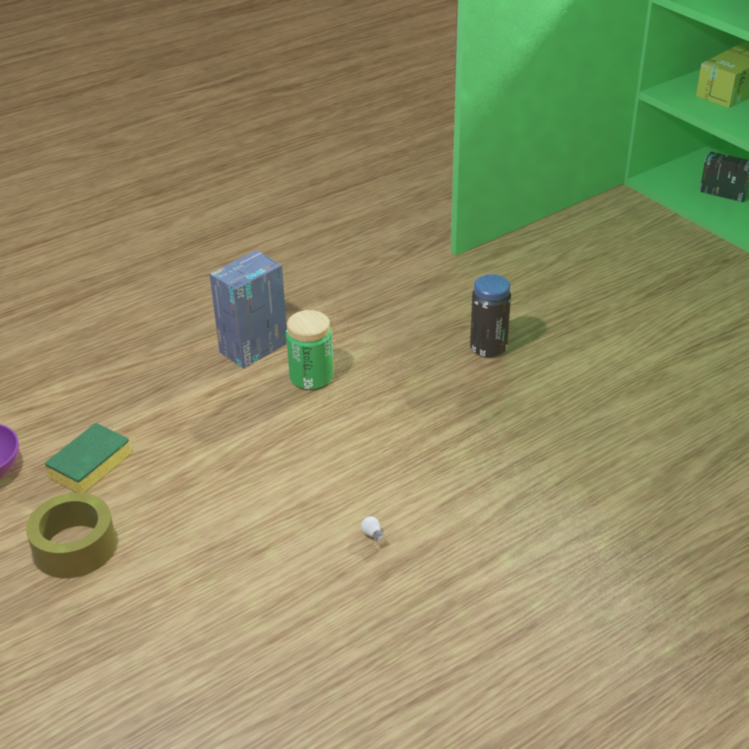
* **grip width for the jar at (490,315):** 0.2 feet.
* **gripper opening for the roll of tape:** 0.3 feet.
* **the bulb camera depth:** 5.0 feet.
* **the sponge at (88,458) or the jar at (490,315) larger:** The jar.
